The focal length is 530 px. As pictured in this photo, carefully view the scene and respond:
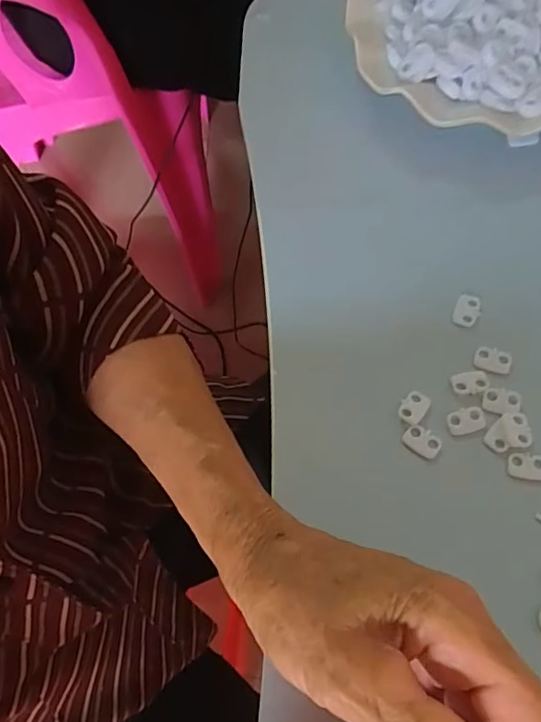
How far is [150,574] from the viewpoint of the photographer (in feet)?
1.173

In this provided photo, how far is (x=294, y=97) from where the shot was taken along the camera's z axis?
0.412m

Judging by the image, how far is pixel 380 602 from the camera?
0.162 meters

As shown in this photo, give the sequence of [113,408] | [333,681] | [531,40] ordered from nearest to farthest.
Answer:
[333,681]
[113,408]
[531,40]

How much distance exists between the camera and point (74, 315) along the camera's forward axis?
269 millimetres

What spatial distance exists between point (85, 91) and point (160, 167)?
154 millimetres

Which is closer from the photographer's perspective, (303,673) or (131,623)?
(303,673)

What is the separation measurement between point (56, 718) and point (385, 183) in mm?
408

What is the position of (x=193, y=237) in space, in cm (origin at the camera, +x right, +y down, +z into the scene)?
(-15.5, -23.7, 109.2)

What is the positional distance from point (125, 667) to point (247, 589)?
22.6 cm

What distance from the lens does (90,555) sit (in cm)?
28.6

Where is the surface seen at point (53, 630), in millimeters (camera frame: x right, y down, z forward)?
(-117, 145, 263)

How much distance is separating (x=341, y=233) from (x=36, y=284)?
219 mm

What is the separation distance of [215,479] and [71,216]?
0.161m

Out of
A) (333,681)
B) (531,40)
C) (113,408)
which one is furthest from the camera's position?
(531,40)

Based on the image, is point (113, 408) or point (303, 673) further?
point (113, 408)

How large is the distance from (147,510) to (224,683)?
0.169 metres

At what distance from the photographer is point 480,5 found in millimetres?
339

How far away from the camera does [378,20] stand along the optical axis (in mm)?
357

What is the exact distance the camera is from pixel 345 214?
0.387m

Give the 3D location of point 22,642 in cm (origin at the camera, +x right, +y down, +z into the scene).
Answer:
(-12.9, 14.7, 25.4)

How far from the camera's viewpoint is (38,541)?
27.3 centimetres
